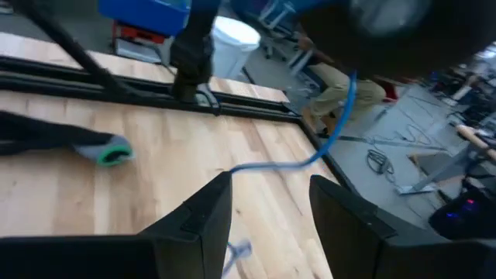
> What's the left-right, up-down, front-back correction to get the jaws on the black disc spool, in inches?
right 2.0 / up 2.3 / back 0.3
